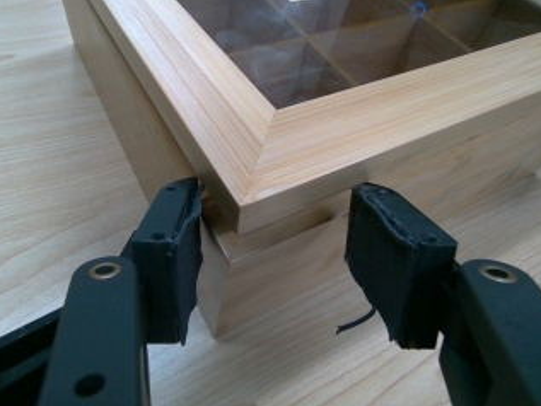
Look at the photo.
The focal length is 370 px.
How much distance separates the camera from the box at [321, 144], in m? Somewhere near 0.093 m.
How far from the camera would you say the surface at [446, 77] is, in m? The surface at [446, 77] sits about 0.121 m away.
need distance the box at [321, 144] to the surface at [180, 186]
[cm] About 3.7 cm, straight-line.
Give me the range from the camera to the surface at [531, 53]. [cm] It's roughly 14.4 cm from the lens.
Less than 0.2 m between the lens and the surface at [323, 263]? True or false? True.
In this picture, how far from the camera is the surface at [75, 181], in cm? Estimated at 18.5 cm.
